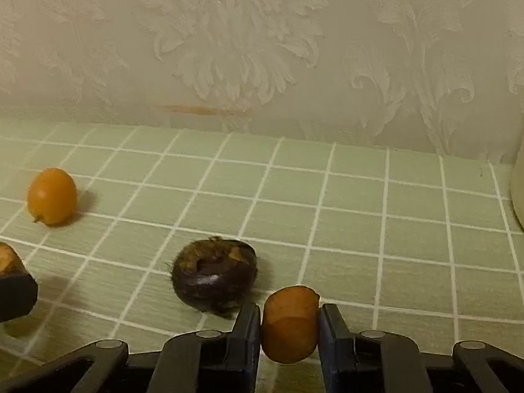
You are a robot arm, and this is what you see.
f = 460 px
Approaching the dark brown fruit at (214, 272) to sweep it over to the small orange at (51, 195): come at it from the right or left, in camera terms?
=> Right.
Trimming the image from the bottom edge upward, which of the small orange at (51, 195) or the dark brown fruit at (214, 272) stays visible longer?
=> The small orange.
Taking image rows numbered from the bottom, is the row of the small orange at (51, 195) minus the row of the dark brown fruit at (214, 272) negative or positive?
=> Positive.
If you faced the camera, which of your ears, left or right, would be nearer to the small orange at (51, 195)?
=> Right.
